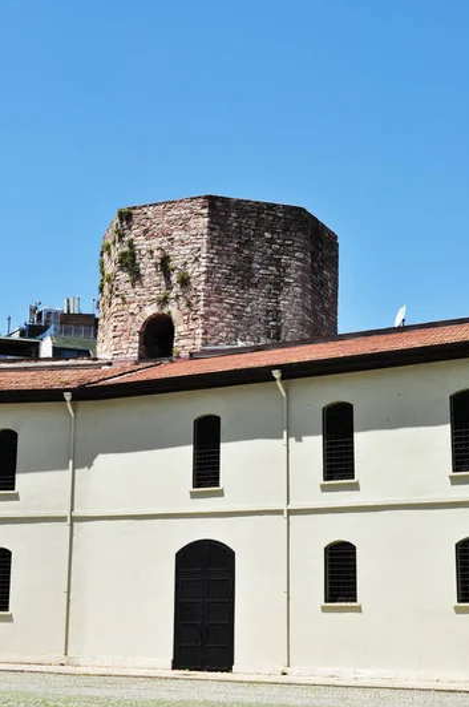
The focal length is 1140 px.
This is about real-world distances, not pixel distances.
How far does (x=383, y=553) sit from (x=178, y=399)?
5684 mm

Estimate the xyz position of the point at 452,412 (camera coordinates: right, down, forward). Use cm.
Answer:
(397, 108, 2072)

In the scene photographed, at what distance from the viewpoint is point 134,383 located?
24288 millimetres

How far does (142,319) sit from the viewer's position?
33.9 metres

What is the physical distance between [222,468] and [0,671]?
19.3 feet

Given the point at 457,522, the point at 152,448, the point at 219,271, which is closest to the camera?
the point at 457,522

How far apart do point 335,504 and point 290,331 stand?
1223 centimetres

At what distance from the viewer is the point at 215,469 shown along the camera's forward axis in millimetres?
23357

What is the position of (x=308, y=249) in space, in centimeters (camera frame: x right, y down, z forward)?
(224, -313, 3417)

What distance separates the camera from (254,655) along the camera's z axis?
21.9 m

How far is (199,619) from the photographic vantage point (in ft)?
74.2

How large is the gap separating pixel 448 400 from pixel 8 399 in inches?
398

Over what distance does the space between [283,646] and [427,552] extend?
3.43 metres

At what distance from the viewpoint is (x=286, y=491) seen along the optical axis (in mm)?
22258

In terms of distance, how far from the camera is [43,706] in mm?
14941

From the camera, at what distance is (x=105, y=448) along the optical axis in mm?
24776

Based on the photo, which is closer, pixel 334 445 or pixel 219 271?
pixel 334 445

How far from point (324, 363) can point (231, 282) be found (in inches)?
458

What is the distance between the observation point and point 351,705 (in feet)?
52.1

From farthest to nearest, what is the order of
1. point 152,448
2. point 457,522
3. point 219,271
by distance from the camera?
point 219,271, point 152,448, point 457,522

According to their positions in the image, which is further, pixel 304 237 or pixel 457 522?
pixel 304 237

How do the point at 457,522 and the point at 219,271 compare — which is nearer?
the point at 457,522

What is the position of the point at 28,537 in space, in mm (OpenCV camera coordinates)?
(-4467, 3991, 24776)
